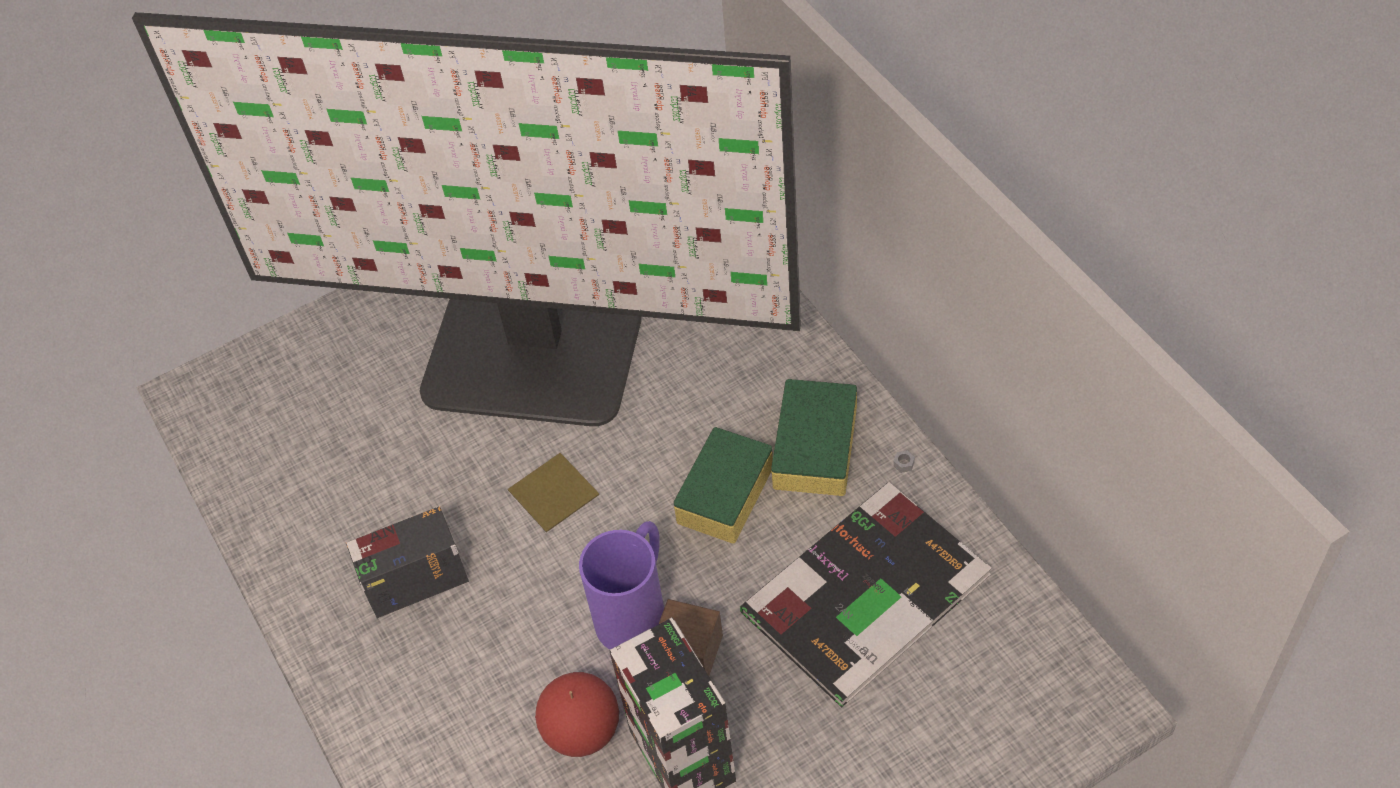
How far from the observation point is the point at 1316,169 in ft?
9.981

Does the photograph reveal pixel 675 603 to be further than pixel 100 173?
No

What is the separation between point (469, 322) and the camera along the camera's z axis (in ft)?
6.014

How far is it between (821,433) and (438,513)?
391 mm

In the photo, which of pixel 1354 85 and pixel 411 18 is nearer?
pixel 1354 85

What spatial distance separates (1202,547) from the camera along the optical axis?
1.534m

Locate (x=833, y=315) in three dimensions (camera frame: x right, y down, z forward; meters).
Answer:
(0.168, -0.099, 2.087)

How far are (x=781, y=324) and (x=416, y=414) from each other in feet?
1.341

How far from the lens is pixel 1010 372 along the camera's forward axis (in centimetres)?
171.5

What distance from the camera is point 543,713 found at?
149.5cm

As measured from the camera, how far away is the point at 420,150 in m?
1.561

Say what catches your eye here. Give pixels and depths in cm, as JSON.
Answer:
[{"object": "mug", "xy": [619, 573], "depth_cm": 159.7}, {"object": "tile", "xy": [553, 492], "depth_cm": 170.2}]

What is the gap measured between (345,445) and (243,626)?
3.288 ft

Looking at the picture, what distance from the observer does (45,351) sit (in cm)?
300.9

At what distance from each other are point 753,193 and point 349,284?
1.585 feet

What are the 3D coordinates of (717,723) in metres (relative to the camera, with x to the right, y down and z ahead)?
(0.015, 0.277, 1.395)

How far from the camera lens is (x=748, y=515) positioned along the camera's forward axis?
166.7cm

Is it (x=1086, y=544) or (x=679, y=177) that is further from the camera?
(x=1086, y=544)
